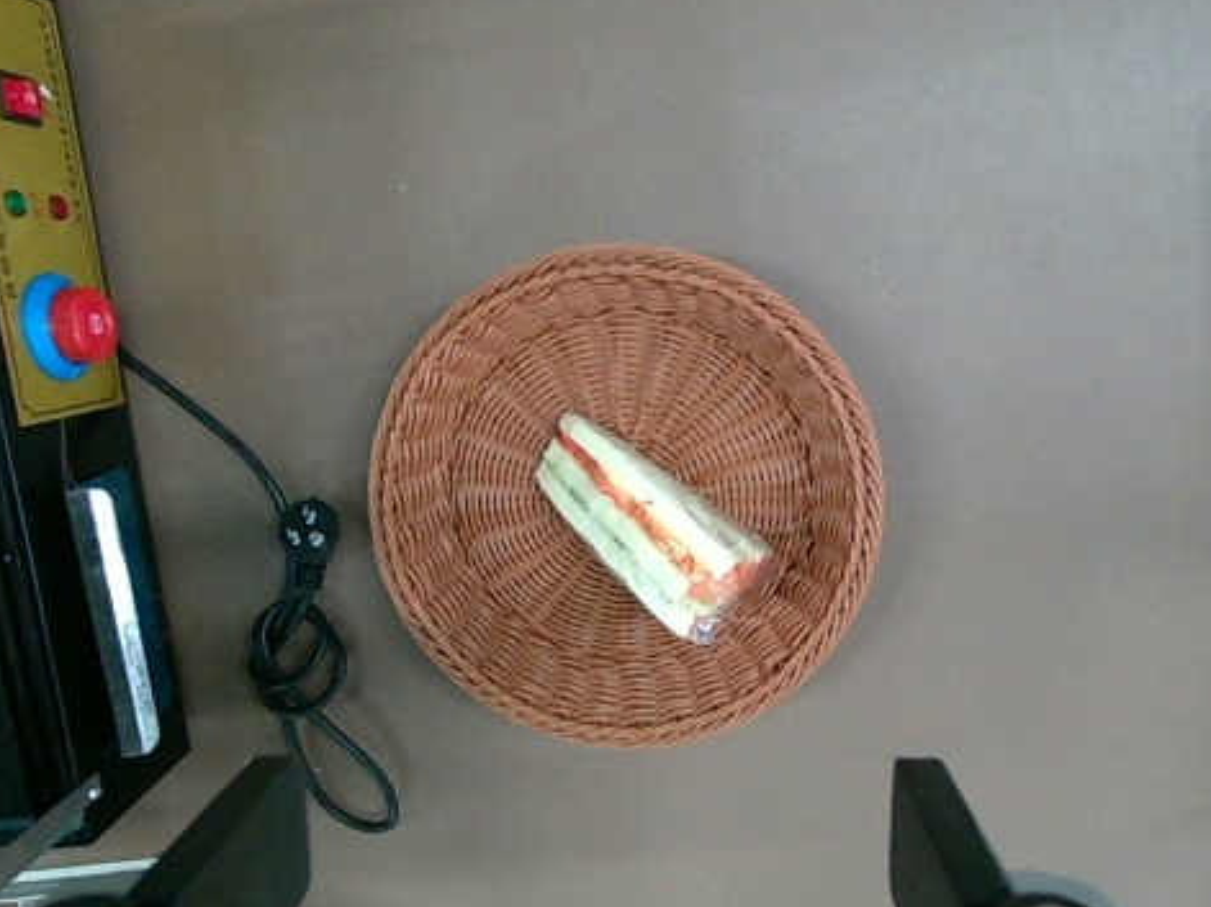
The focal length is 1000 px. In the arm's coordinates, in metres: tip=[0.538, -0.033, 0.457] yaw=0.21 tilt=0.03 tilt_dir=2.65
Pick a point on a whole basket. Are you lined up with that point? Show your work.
Whole basket: at (667, 348)
Where the gripper would land: (676, 434)
Gap right in the picture ≈ -0.005 m
Gap up in the picture ≈ 0.051 m
Picture right, in the arm's axes = (cos(yaw), sin(yaw)) = (cos(0.21), sin(0.21)) = (0.978, 0.208)
Picture up, in the arm's axes = (-sin(yaw), cos(yaw)) = (-0.208, 0.978)
Move = gap right × picture right + gap up × picture up = -0.005 × (0.978, 0.208) + 0.051 × (-0.208, 0.978) = (-0.015, 0.049) m
Goal = tip + move = (0.538, -0.033) + (-0.015, 0.049) = (0.523, 0.016) m
Distance to move = √((-0.015)² + 0.049²) = 0.051 m
Lined up (within 0.02 m)? 0.051 ≥ 0.02, so no
